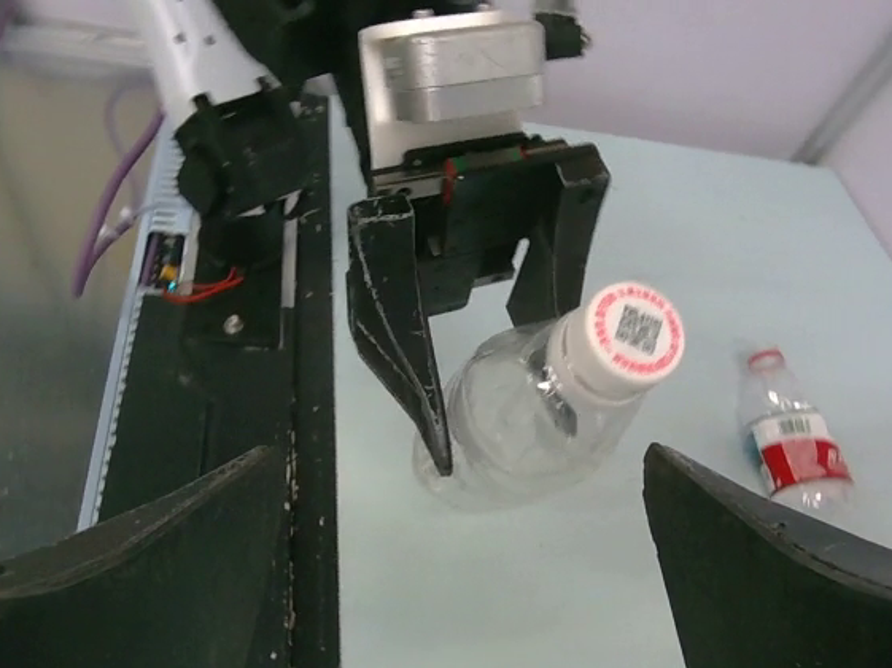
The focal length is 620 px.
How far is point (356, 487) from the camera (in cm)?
45.3
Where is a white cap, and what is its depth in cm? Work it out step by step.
Position in the image: (620, 342)
Edge pixels: (560, 382), (674, 307)
Apparent span = sqrt((674 - 560)^2 + (382 - 307)^2) = 136 px
Actual span: about 3.6 cm
Depth = focal length * actual span / apparent span = 620 * 3.6 / 136 = 16.4 cm
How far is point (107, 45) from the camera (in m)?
0.643
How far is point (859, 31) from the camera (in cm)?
75.8
